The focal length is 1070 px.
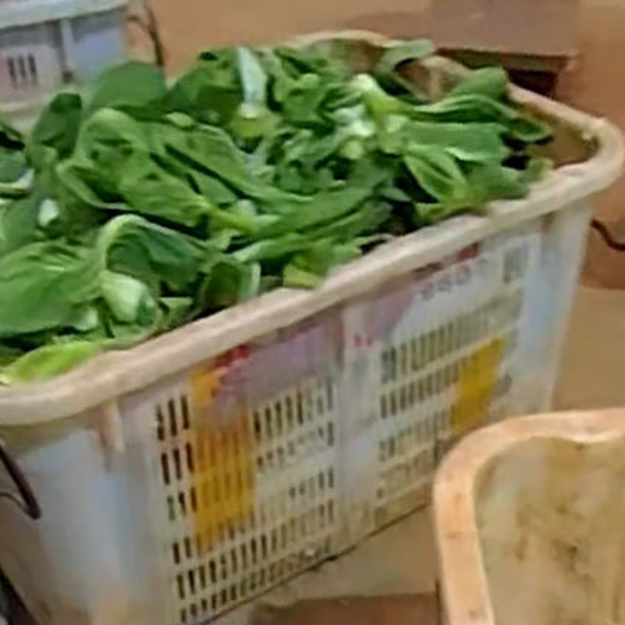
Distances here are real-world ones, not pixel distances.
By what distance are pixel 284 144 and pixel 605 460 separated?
445 millimetres

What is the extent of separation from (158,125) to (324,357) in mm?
301

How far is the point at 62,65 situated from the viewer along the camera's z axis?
1.154 metres

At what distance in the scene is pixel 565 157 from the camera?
3.400ft

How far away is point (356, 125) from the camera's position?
101.7cm

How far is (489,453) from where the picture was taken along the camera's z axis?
26.96 inches

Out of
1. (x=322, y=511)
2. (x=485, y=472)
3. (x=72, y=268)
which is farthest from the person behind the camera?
(x=322, y=511)

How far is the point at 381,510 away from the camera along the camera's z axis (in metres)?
1.065

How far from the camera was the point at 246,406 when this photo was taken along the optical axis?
86.5cm

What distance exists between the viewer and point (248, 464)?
0.901 m

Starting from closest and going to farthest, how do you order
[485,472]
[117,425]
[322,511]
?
[485,472] < [117,425] < [322,511]

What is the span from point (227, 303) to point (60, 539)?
234 millimetres

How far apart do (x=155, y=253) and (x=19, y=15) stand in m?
0.403

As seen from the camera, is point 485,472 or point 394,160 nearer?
point 485,472

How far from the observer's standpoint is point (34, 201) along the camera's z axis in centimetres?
93.2

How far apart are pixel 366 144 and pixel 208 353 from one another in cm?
29.9

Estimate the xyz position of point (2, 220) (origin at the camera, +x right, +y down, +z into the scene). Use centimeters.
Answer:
(-26.2, -7.7, 90.5)

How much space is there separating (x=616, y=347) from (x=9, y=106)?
815mm

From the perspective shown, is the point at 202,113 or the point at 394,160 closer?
the point at 394,160

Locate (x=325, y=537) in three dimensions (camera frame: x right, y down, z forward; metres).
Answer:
(0.013, 0.220, 1.027)

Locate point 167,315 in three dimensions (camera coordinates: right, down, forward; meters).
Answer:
(-0.113, 0.003, 0.830)

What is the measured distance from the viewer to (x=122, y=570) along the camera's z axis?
34.52 inches

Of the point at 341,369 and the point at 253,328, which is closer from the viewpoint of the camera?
the point at 253,328
